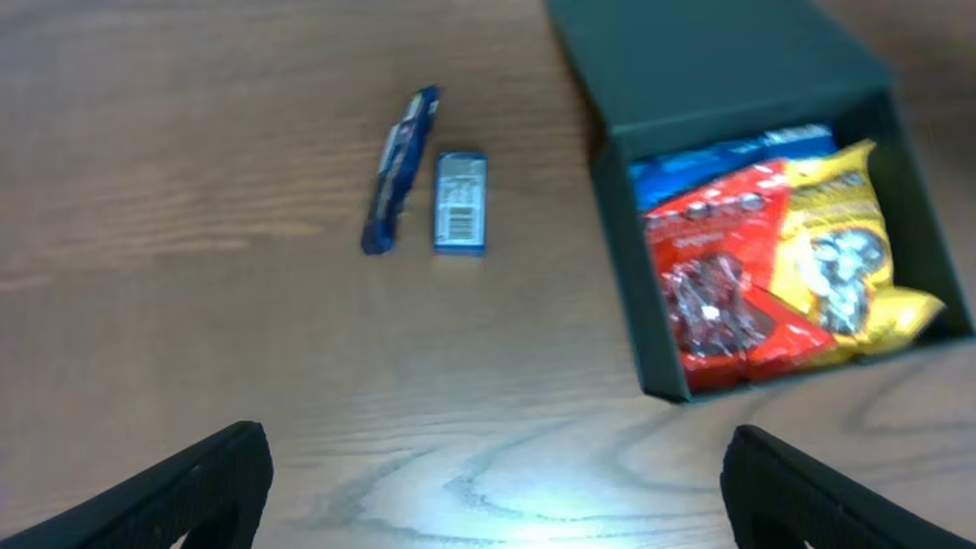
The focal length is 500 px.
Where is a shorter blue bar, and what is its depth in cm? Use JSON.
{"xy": [459, 199], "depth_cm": 38.0}
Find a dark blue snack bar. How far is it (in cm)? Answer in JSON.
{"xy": [400, 168], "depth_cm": 38.1}
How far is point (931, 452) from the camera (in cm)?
37.7
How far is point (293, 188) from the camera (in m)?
0.406
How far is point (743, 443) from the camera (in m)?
0.088
